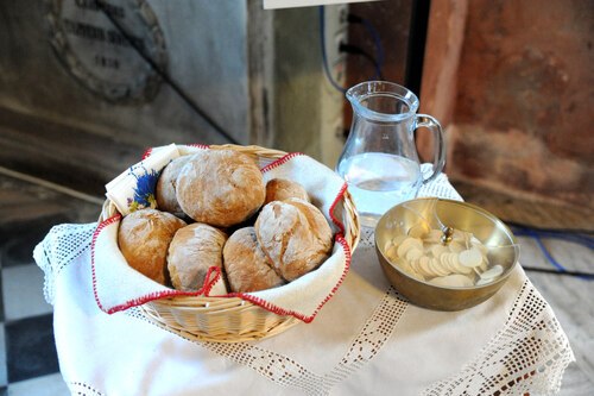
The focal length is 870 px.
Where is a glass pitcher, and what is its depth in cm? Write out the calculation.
Location: (385, 149)
Opposite edges: (373, 226), (390, 82)
Span in the image = √((390 − 373)² + (226 − 82)²) = 145 px
True span ≈ 18.1 cm
Distance = focal length × true span / span in the image = 870 × 18.1 / 145 = 108.6 cm
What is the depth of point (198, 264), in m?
0.875
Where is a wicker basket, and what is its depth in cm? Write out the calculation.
Location: (233, 309)
Opposite edges: (181, 333), (347, 193)
Span in the image = √((347 − 181)² + (333 − 193)²) = 217 px
True span ≈ 21.8 cm
Distance = focal length × true span / span in the image = 870 × 21.8 / 217 = 87.4 cm
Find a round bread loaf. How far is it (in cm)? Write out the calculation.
Location: (220, 187)
Opposite edges: (176, 186), (265, 189)
Span in the image = √((265 − 176)² + (189 − 186)²) = 89 px
True span ≈ 9.6 cm
Distance = focal length × true span / span in the image = 870 × 9.6 / 89 = 93.8 cm
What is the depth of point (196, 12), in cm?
158.0
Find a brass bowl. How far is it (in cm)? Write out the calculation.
Location: (456, 221)
Opposite edges: (376, 238), (517, 262)
Span in the image = √((517 − 376)² + (262 − 238)²) = 143 px
True span ≈ 16.4 cm
Distance = focal length × true span / span in the image = 870 × 16.4 / 143 = 99.8 cm
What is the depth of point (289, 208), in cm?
90.1
